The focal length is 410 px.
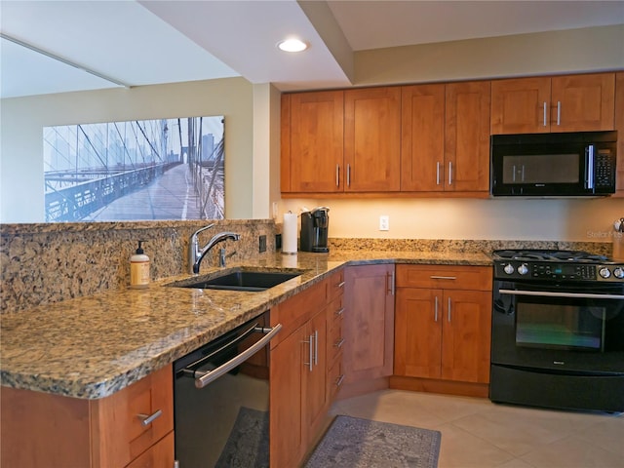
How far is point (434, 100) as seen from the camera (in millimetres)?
2949

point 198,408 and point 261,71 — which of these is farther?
point 261,71

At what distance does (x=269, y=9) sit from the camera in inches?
73.4

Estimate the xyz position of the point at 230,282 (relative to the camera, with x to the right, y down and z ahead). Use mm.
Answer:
(-436, 259, 2215)

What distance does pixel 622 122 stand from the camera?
2662mm

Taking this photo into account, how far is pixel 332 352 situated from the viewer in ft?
7.77

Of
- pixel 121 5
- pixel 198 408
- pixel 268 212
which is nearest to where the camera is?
pixel 198 408

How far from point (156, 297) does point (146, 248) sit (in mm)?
366

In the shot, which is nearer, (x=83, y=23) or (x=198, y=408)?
(x=198, y=408)

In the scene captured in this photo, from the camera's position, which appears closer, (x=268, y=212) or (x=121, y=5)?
(x=121, y=5)

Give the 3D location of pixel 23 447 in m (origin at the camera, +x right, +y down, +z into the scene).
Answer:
(-0.56, 0.41, 0.80)

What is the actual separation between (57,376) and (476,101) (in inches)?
115

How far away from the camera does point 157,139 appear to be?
3.82 m

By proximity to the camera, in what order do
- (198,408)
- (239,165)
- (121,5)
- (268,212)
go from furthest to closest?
(239,165), (268,212), (121,5), (198,408)

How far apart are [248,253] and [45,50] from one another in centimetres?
236

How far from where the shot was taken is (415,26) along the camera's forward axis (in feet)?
8.74

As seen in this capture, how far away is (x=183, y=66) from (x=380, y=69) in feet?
5.47

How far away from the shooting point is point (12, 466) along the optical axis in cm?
81

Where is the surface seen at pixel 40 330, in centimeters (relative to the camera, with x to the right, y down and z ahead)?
(-68, 24, 103)

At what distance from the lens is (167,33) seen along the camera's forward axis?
2852mm

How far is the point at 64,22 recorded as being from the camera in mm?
2746

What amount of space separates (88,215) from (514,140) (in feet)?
12.5

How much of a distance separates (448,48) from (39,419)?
305 cm
